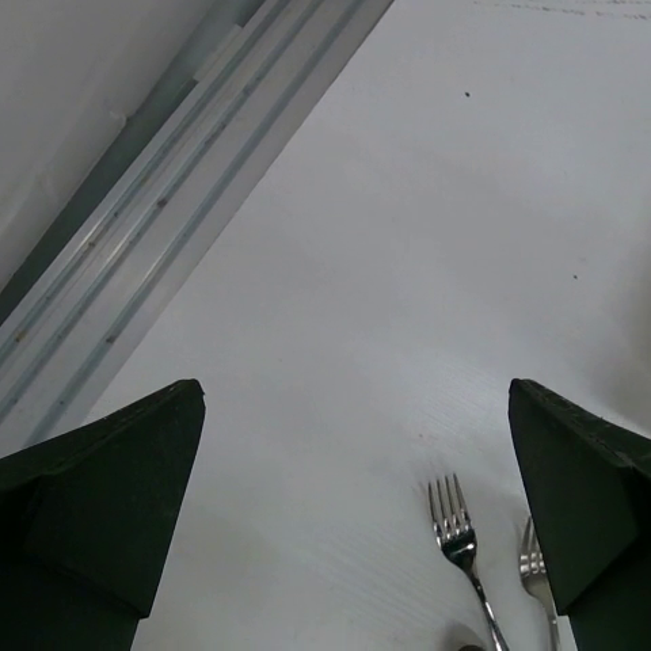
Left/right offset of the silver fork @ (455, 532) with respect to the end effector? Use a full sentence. The left/right displacement of the silver fork @ (455, 532) relative to the tool tip is 6.1 centimetres to the right.
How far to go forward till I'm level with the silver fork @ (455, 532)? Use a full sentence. Counting only the direction the gripper points, the silver fork @ (455, 532) is ahead of the jaw tips by 3.9 centimetres.
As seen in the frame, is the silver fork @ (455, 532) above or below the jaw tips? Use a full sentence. The silver fork @ (455, 532) appears below the jaw tips in the frame.
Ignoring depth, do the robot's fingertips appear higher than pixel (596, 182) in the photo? No.
